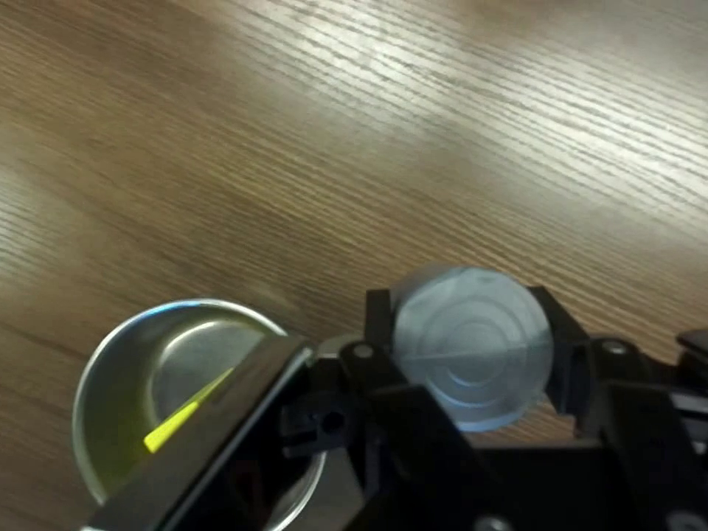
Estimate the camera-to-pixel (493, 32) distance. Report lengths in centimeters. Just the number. 27.8
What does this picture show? It shows a robotic gripper holding a clear round item beside a metal container on a wooden-looking surface.
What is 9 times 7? 63
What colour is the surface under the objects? Brown
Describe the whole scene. A black gripper holds a round, translucent object above a wood-grain surface. To the left is a shiny metal container with something yellow showing inside it or in front of it. Light reflects off the surface near the top right.
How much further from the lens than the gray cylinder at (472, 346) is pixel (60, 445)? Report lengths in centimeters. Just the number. 16.5
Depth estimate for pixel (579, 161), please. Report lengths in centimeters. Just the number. 27.8
